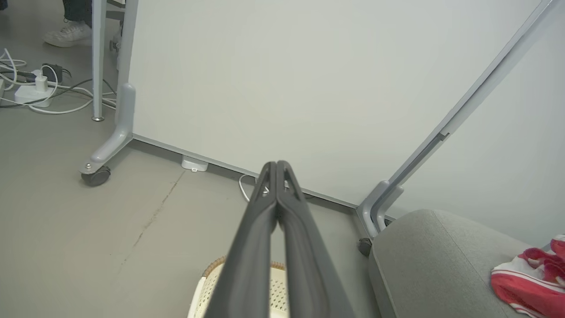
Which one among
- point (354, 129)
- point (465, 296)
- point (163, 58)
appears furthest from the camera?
point (354, 129)

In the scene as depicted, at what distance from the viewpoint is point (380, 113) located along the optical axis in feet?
2.298

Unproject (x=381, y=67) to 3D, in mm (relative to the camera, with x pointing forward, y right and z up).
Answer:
(622, 288, 247)

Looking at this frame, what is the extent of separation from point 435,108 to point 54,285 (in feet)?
3.538

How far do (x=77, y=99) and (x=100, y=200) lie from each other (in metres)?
0.564

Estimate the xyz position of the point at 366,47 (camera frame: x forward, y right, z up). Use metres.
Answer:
(0.593, 0.233, 0.292)

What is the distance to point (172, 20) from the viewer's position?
0.543m

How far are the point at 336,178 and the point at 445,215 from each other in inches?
14.18

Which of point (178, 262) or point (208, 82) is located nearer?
point (178, 262)

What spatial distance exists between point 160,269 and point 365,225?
72.9cm

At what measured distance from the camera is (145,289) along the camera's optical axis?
0.453 meters

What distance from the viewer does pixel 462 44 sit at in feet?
1.939

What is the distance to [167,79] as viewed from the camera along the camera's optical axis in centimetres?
62.0

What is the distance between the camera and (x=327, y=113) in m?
0.694

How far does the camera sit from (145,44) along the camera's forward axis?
57.0 centimetres

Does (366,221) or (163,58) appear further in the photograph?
(366,221)

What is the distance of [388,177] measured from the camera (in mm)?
849

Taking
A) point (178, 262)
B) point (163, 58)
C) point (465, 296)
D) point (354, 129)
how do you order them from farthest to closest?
point (354, 129) > point (163, 58) > point (178, 262) > point (465, 296)

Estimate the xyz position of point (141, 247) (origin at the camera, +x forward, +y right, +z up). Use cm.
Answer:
(51.9, -34.7, -23.4)

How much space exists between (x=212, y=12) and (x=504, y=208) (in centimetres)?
142.9

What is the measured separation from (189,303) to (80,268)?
9.52 inches

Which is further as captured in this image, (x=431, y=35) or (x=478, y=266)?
(x=431, y=35)

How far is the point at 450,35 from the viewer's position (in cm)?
57.9
